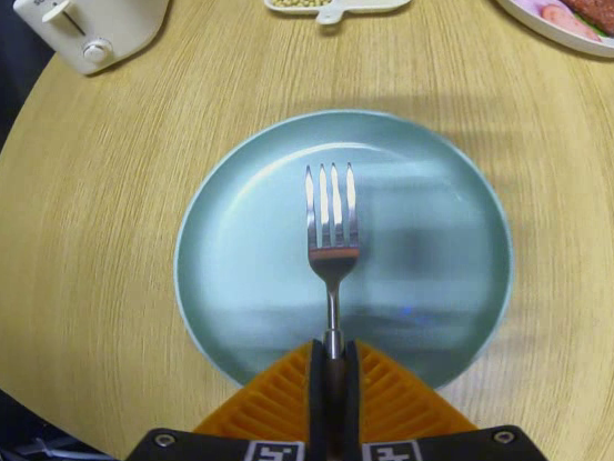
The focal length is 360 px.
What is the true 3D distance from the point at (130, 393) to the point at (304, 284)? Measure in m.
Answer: 0.178 meters
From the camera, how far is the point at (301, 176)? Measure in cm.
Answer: 24.4 centimeters
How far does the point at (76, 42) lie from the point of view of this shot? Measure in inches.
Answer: 11.2 inches
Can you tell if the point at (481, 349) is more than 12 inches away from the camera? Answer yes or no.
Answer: no
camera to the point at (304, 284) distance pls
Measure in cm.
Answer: 22.5 centimeters
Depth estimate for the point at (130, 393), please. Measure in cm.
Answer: 23.5 centimeters
